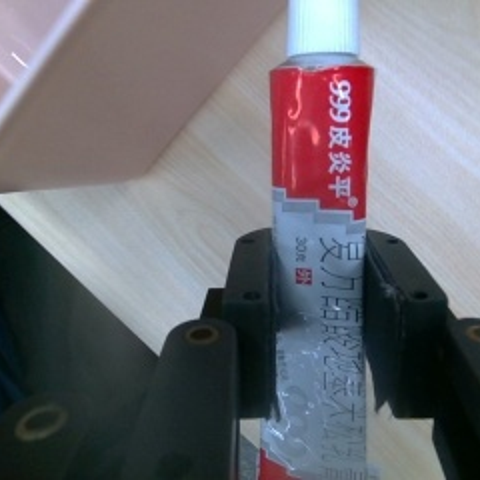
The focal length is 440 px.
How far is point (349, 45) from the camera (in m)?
0.087
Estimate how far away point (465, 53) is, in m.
0.209
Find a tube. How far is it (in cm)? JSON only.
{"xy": [321, 83], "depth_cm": 8.4}
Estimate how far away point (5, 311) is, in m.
0.322
